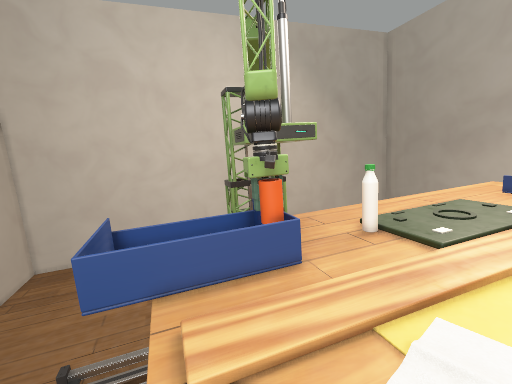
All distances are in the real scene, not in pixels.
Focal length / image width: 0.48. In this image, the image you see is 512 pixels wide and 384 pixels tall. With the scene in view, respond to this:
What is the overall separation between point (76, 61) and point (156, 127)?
0.874 meters

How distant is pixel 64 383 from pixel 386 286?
1.521 m

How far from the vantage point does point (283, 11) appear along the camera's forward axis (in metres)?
1.289

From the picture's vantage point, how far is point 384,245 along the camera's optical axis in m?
0.722

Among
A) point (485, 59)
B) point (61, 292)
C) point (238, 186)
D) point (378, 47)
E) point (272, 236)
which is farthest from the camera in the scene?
point (378, 47)

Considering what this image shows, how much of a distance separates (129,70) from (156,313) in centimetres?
270.4

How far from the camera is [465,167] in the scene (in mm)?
2816

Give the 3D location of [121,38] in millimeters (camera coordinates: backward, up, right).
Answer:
(-2464, 1479, -1296)

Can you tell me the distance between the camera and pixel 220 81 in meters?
2.833

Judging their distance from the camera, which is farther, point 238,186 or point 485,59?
point 485,59

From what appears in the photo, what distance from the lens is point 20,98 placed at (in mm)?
2262

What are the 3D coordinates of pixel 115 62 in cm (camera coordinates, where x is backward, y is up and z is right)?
(-247.2, 125.1, -135.8)

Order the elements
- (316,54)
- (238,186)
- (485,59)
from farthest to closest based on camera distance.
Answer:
(316,54)
(485,59)
(238,186)

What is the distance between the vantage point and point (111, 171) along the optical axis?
2.578 metres

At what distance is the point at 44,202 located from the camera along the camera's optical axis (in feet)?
7.934

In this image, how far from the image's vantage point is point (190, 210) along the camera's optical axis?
2899 mm

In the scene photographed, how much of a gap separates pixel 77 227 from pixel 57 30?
1.815m

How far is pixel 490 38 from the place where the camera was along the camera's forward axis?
2.476m

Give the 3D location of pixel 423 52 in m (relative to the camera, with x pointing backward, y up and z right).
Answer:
(-3.094, 1.687, 2.026)

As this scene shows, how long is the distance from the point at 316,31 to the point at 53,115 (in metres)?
3.012

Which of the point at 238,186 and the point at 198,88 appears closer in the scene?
the point at 238,186

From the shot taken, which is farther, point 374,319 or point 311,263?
point 311,263

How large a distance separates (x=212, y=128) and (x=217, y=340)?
106.24 inches
